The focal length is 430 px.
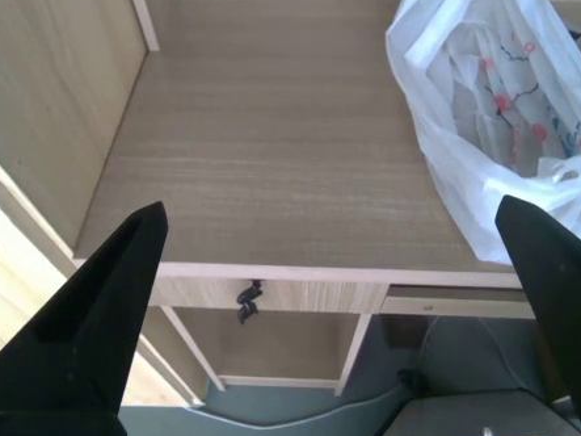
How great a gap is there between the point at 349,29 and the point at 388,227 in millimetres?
337

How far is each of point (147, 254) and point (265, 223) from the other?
1.016ft

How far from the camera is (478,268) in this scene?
0.393 m

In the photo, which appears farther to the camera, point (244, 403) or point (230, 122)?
point (244, 403)

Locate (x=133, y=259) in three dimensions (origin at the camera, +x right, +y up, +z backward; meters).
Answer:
(-0.038, -0.010, -0.102)

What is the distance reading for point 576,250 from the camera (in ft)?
0.311

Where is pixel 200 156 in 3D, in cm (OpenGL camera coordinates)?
(-9.8, 6.6, -47.2)

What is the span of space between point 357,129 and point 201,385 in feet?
2.254

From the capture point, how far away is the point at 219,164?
1.527 ft

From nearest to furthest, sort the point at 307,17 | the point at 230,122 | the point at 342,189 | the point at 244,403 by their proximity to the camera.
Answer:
1. the point at 342,189
2. the point at 230,122
3. the point at 307,17
4. the point at 244,403

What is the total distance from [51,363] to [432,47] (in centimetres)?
55.1

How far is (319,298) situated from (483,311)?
0.197 meters

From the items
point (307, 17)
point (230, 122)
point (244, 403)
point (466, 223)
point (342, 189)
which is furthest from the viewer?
point (244, 403)

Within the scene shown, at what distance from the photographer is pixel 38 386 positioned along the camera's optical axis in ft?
0.235

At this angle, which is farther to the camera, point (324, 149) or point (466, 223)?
point (324, 149)

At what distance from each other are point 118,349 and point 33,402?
0.079 ft

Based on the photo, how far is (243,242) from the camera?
1.343 ft

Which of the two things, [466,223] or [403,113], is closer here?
[466,223]

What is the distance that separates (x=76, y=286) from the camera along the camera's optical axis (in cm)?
8.8

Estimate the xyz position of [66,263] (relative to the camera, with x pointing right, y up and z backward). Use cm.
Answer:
(-20.8, -4.2, -39.6)

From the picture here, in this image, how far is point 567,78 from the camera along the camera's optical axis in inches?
16.86

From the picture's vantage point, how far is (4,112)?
30.5cm

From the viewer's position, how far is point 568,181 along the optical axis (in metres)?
0.327
